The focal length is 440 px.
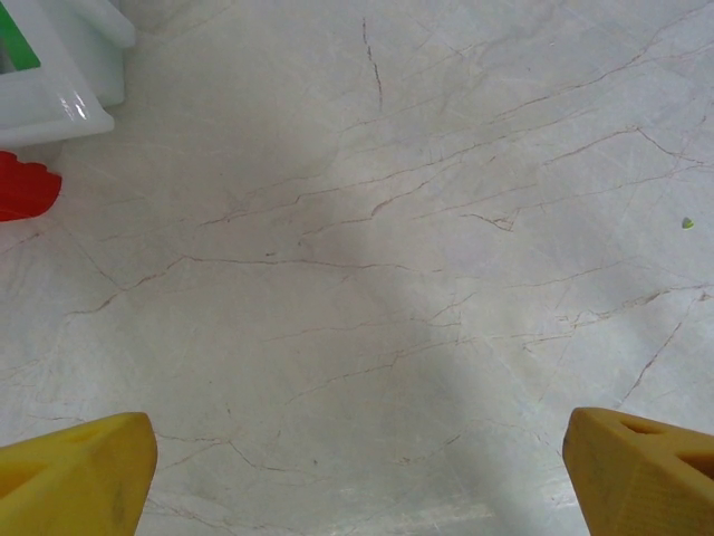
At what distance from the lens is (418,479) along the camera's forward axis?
179 millimetres

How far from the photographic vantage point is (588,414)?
8.5 cm

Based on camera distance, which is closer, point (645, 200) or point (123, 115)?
point (645, 200)

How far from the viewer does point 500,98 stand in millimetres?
186

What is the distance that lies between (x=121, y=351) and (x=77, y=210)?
74 millimetres

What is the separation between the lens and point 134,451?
0.085 meters

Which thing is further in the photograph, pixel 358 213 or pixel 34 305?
pixel 34 305

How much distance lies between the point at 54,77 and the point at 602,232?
22.7 centimetres

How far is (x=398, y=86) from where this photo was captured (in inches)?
7.63

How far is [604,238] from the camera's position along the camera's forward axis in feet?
0.571

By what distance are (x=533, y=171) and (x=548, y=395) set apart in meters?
0.091

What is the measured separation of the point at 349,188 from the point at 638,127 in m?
0.120

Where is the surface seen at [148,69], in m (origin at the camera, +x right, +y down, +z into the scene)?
(-0.101, -0.099, 0.216)

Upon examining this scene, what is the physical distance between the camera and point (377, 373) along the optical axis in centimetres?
18.5

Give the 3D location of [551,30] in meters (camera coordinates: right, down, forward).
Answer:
(0.085, -0.101, 0.184)

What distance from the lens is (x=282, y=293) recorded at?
0.641 feet
